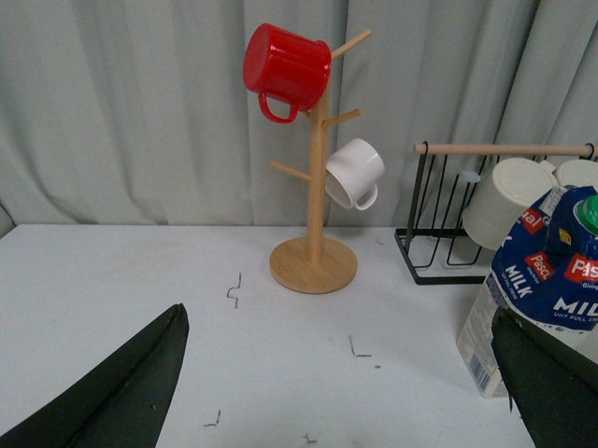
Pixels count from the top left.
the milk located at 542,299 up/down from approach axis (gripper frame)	down 4.8 inches
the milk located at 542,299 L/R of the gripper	right
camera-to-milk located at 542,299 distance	11.3 inches
